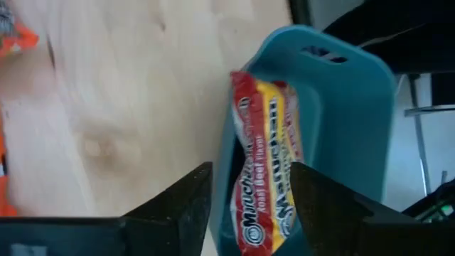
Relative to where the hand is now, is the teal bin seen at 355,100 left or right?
right

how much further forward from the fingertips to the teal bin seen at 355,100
5.4 inches

